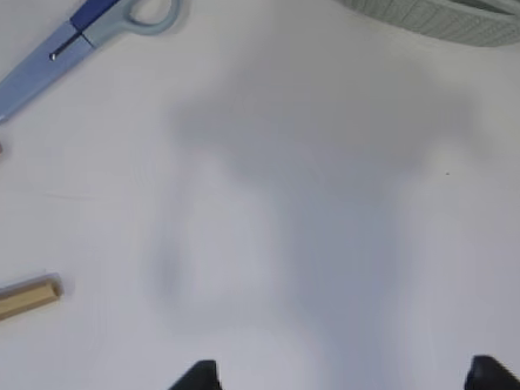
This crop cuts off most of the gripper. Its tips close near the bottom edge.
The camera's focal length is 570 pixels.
How far ahead of the fingertips, along the approach axis, is the blue scissors? Tell me briefly.
0.233 m in the pointing direction.
To get the blue scissors straight ahead of the gripper, up or down in its camera view? Tell me briefly.
Should be up.
For the blue scissors, what's the left/right correction for the gripper? Tell me briefly.
0.120 m to the left, approximately.
